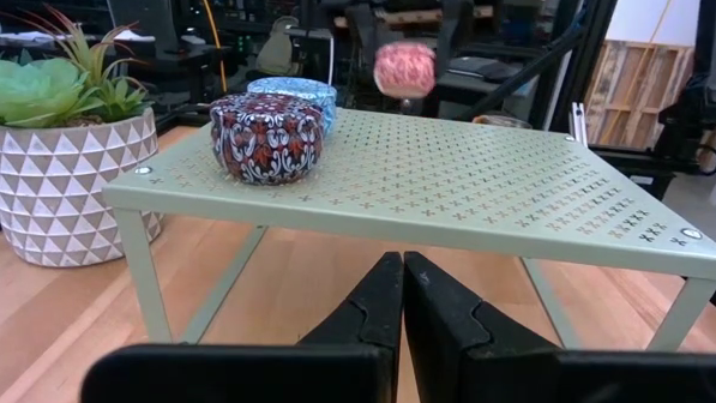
Measure how far the surface at (131, 209) and the surface at (578, 114) are from each other. Roughly is fine.
=> Roughly 74 cm.
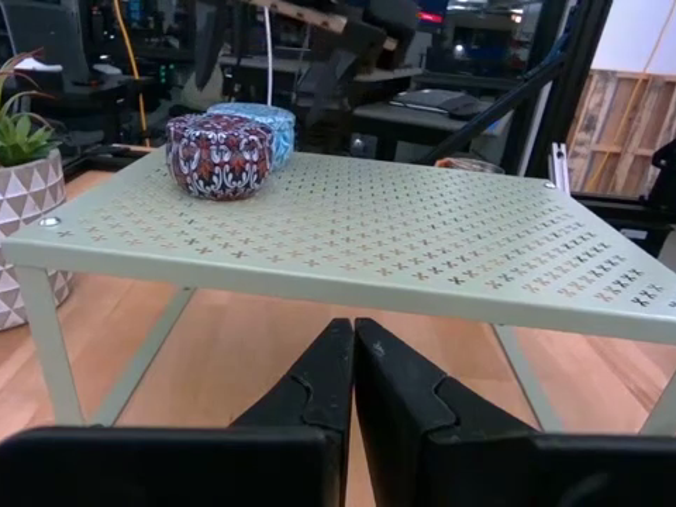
Measure how far the surface at (561, 69) and the surface at (426, 190) are from each other. Roughly is fine.
=> Roughly 53 cm.
